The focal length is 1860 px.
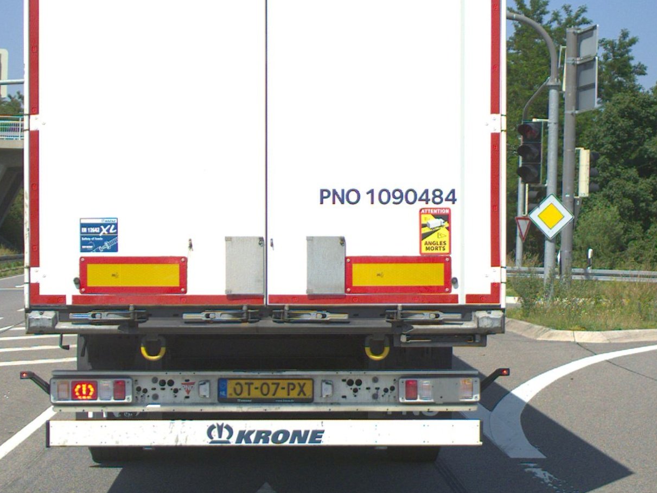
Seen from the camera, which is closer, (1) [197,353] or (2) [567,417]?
(1) [197,353]

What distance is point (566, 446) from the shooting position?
45.5ft

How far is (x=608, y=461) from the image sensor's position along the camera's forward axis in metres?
13.1

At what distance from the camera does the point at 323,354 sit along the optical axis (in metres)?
11.8

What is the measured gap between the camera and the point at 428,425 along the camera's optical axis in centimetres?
1220

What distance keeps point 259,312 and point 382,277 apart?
69cm

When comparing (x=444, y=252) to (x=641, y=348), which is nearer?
(x=444, y=252)

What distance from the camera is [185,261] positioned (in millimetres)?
10193

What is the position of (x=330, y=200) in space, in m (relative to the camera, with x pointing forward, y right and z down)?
(9.88, 0.01, -0.24)

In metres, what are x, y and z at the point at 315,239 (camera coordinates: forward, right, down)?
(10.18, -0.07, -0.04)

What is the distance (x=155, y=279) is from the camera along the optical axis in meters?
9.79

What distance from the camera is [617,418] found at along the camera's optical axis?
52.5ft

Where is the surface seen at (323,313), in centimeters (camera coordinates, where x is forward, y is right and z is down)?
(994, -3, 35)

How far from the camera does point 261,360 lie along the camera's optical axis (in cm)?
1183

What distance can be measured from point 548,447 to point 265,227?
4494 mm

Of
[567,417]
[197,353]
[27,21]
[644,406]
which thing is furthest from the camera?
[644,406]

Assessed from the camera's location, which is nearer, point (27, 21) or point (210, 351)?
point (27, 21)

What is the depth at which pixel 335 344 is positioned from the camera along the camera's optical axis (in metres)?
11.7

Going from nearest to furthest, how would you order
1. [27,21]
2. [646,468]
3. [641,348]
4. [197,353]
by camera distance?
[27,21] → [197,353] → [646,468] → [641,348]

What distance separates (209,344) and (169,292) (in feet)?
6.51

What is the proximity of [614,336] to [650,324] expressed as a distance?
5.33 ft

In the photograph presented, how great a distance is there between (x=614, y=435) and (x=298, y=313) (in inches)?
215

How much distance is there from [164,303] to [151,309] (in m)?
0.07
